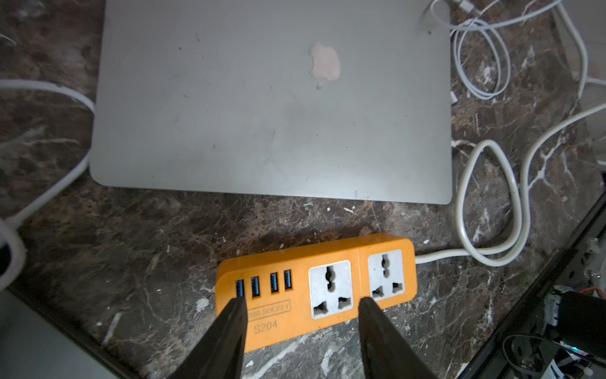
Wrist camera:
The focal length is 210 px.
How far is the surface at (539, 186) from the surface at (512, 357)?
8.5 in
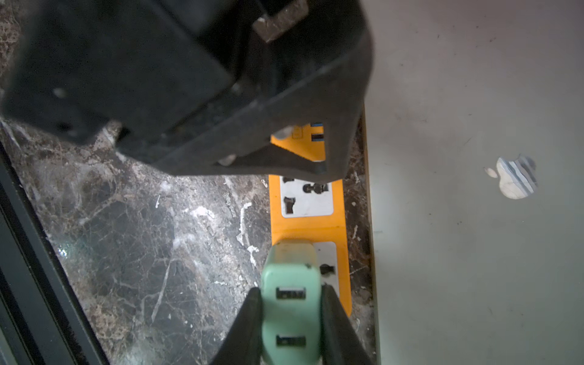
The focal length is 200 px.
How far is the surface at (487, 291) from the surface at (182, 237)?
9.1 in
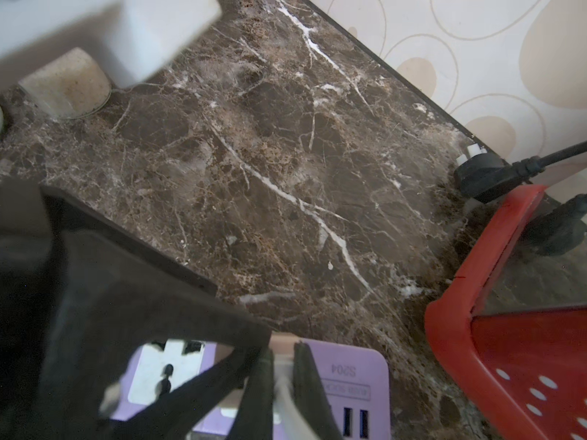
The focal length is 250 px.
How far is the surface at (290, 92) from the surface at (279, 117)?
1.5 in
